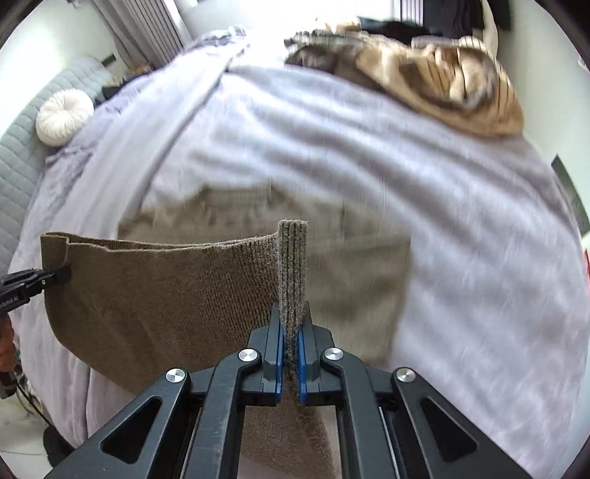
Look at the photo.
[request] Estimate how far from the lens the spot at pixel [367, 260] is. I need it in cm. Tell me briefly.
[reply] I'd say 27.5 cm.
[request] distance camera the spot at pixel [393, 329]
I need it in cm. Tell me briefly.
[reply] 23.6 cm from the camera.
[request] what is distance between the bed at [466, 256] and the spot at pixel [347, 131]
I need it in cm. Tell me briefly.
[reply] Around 28.0 cm.
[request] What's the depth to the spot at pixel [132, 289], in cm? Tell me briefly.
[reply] The spot at pixel [132, 289] sits about 15.7 cm away.
